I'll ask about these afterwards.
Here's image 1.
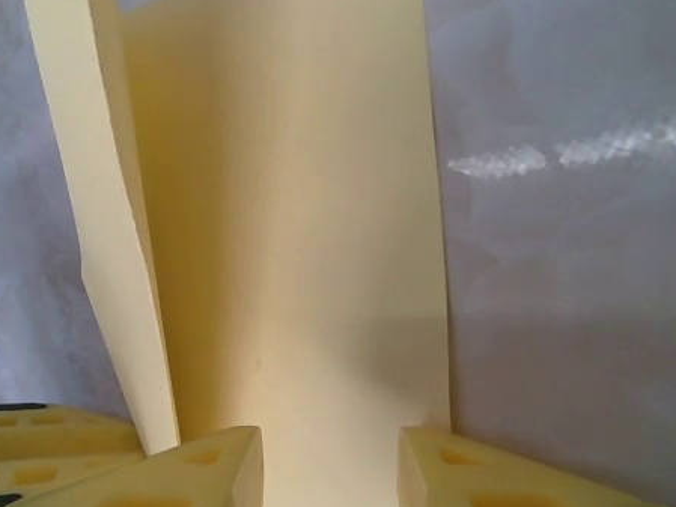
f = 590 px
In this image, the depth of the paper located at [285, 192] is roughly 0.11 m.
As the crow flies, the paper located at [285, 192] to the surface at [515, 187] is 0.04 m.
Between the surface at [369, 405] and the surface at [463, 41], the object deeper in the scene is the surface at [369, 405].
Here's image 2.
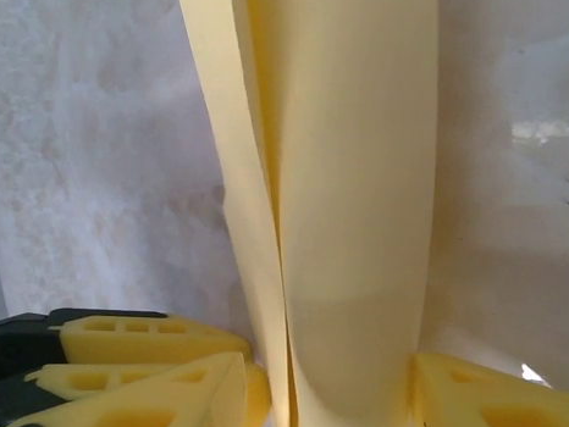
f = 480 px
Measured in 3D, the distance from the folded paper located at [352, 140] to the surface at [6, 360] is 0.13 m.
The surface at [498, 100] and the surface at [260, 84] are 0.05 m apart.
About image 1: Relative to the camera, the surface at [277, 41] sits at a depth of 0.10 m.
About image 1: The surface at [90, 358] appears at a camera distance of 0.19 m.
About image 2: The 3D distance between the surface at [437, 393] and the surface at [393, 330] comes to 0.02 m.
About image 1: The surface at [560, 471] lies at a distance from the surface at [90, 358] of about 0.16 m.
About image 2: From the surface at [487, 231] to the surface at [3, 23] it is 0.37 m.
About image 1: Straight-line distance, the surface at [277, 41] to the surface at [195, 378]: 0.09 m.
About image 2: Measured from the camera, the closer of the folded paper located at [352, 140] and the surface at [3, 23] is the folded paper located at [352, 140].
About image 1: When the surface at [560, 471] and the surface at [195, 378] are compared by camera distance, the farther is the surface at [195, 378].
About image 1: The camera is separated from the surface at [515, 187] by 0.08 m.
